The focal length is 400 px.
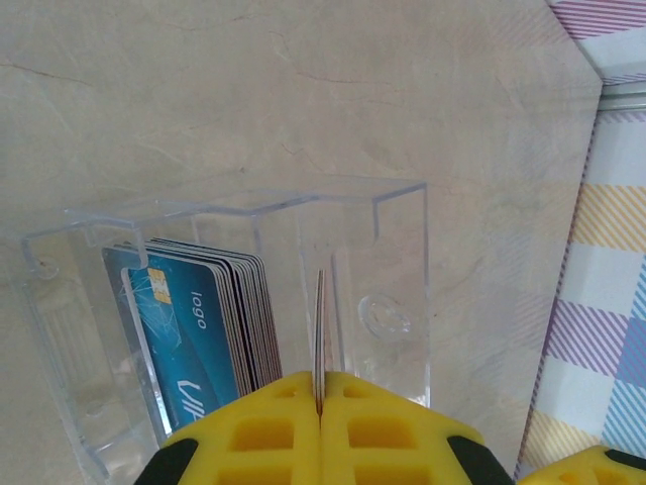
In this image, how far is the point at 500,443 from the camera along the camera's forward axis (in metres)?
0.496

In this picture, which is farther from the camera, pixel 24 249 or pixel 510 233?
pixel 510 233

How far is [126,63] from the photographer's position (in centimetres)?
14.7

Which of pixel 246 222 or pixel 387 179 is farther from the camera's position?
pixel 387 179

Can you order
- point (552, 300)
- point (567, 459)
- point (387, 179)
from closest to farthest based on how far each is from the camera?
point (567, 459) → point (387, 179) → point (552, 300)

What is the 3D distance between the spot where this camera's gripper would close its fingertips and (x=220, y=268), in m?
0.046

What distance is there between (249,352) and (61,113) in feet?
0.345

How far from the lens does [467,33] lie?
0.291m

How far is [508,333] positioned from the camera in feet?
1.475

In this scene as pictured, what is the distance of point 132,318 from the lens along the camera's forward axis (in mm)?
166

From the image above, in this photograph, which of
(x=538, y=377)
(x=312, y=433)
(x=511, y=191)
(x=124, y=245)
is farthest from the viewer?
(x=538, y=377)

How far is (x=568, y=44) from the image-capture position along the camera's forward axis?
419 mm

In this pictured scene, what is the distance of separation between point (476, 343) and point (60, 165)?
38.2cm

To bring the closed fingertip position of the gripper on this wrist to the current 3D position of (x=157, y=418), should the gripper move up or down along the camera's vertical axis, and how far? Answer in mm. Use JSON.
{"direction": "down", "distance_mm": 45}

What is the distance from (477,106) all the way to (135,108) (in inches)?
10.51

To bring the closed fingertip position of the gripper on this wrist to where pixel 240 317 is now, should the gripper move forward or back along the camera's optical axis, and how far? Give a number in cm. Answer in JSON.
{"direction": "forward", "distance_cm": 2.6}

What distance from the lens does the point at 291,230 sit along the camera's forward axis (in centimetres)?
21.4

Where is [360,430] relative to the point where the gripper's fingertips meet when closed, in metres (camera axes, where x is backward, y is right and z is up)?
(0.023, 0.007, 0.002)

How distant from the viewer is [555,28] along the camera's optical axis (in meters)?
0.390

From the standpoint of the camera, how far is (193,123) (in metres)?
0.168

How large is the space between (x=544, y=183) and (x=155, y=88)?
1.408ft

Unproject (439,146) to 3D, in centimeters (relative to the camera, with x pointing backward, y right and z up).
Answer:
(-29.2, 9.0, 7.2)

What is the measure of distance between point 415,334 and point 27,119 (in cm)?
27.8

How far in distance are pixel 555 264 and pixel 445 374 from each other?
0.265 meters

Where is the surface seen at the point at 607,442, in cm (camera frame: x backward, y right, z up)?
(-53.7, 39.7, -27.1)

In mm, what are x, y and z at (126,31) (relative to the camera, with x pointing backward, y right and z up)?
(-145, -71, 79)

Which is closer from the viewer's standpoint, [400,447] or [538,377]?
[400,447]
